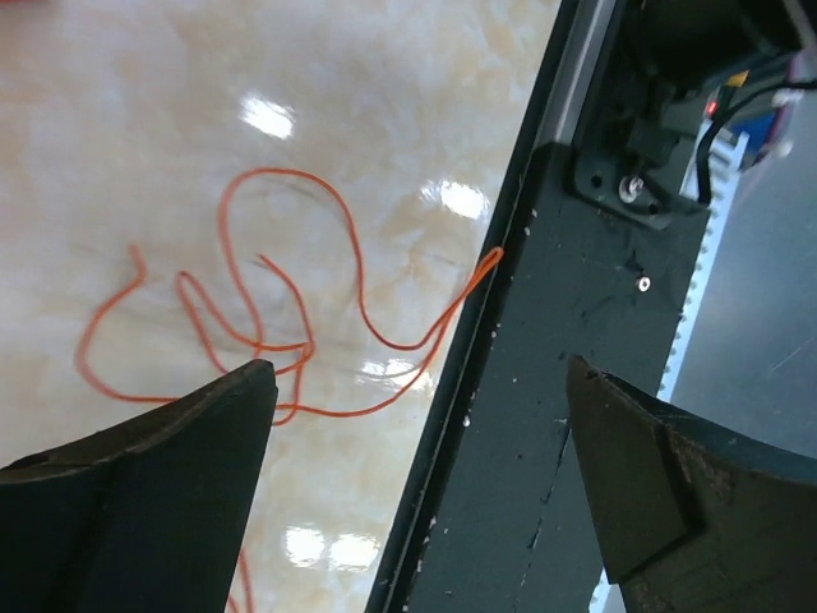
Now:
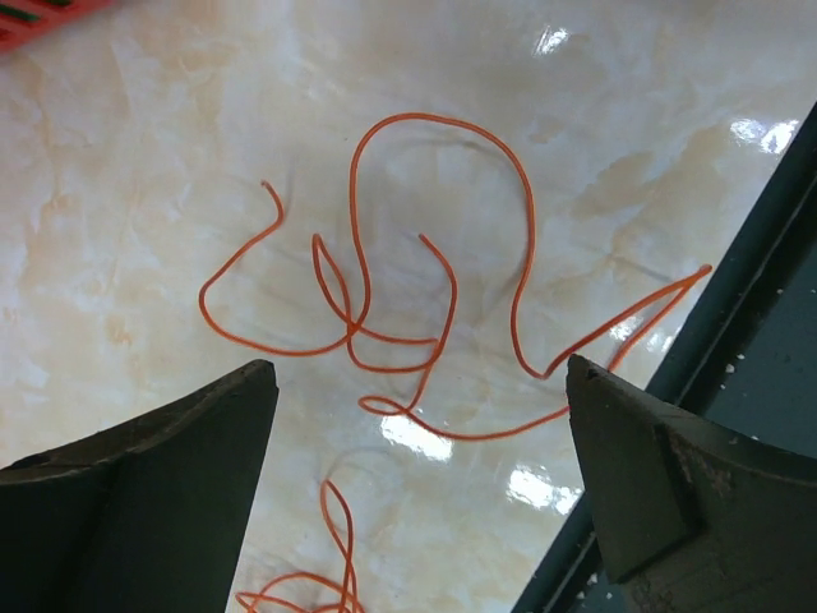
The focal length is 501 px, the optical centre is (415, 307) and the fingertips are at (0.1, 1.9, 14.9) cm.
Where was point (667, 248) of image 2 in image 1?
[444, 257]
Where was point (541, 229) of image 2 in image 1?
[362, 245]
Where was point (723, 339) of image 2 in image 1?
[485, 315]
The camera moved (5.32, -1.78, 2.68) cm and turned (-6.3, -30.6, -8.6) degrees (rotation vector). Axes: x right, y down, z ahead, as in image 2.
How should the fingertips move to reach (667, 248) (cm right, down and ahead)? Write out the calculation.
Match in image 1: (444, 257)
Lens distortion: small
Without the rotation = (444, 257) rotated by (6.3, 30.6, 8.6) degrees = (769, 212)
Parallax in x = 769 - 667 = 102 px
Pixels from centre = 769 - 415 = 354 px
Depth = (focal length · move right - pixels from centre · move ahead) / parallax = (501 · 5.32 - 354 · 2.68) / 102 = (2665.32 - 948.72) / 102 = 1716.6 / 102 = 16.8 cm
Right of the camera = (x - centre x) · depth / focal length = (667 - 415) · 16.8 / 501 = 8.5 cm
Down from the camera = (y - centre y) · depth / focal length = (248 - 307) · 16.8 / 501 = -2.0 cm
From the fingertips = (right, down, depth) - fingertips = (8.5, -2.0, 16.8) - (0.1, 1.9, 14.9) = (8.4, -3.9, 1.9) cm
If I closed now, would that point be between the fingertips? no
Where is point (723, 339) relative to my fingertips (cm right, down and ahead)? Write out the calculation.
Match in image 1: (485, 315)
Lens distortion: small
Without the rotation = (485, 315) rotated by (6.3, 30.6, 8.6) degrees = (816, 291)
Parallax in x = 816 - 723 = 93 px
Pixels from centre = 816 - 415 = 401 px
Depth = (focal length · move right - pixels from centre · move ahead) / parallax = (501 · 5.32 - 401 · 2.68) / 93 = (2665.32 - 1074.68) / 93 = 1590.64 / 93 = 17.1 cm
Right of the camera = (x - centre x) · depth / focal length = (723 - 415) · 17.1 / 501 = 10.5 cm
Down from the camera = (y - centre y) · depth / focal length = (339 - 307) · 17.1 / 501 = 1.1 cm
From the fingertips = (right, down, depth) - fingertips = (10.5, 1.1, 17.1) - (0.1, 1.9, 14.9) = (10.4, -0.8, 2.2) cm
If I closed now, would that point be between the fingertips? no
